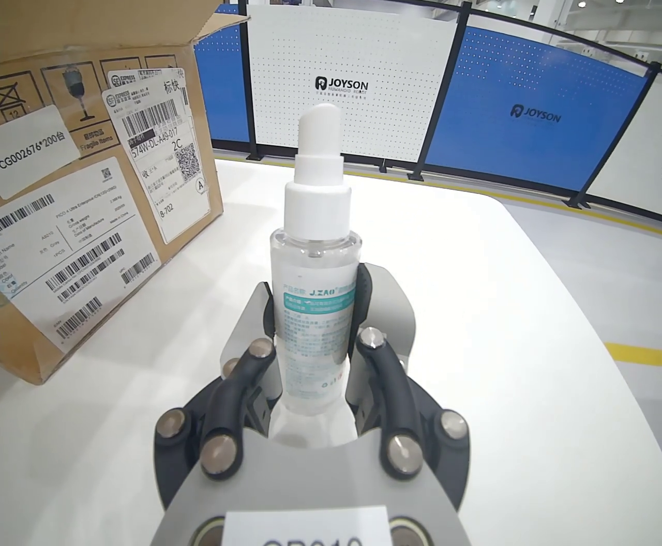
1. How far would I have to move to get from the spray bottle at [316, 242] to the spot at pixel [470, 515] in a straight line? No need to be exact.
Approximately 16 cm.
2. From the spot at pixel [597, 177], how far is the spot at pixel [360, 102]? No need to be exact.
About 227 cm, straight-line.
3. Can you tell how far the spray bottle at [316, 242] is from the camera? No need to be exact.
Depth: 9 cm.
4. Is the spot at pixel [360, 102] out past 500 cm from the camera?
No.
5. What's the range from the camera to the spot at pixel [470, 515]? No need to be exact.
Around 12 cm.
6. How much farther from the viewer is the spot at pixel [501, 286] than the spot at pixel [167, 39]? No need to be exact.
The spot at pixel [501, 286] is 8 cm farther back.
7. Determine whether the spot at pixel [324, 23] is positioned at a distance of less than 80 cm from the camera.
No.
